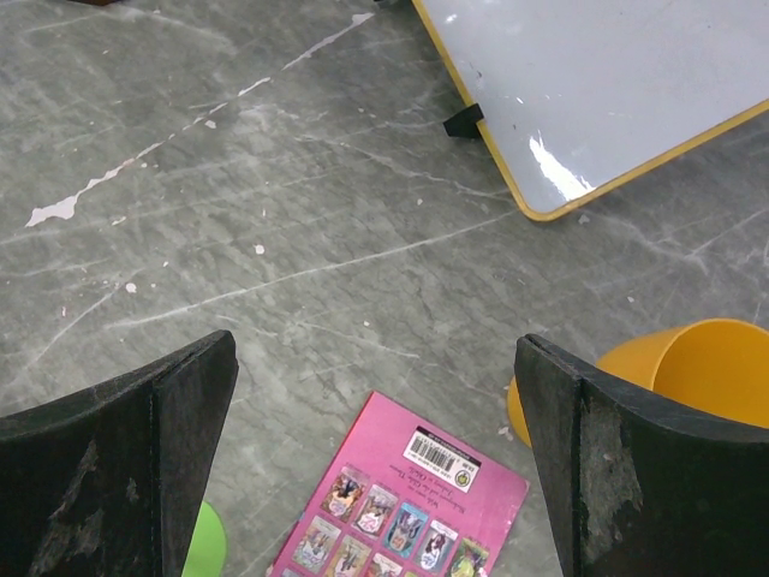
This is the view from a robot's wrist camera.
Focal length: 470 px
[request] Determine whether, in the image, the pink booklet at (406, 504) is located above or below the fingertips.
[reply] below
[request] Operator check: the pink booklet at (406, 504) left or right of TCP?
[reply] right
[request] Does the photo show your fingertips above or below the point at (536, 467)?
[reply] above
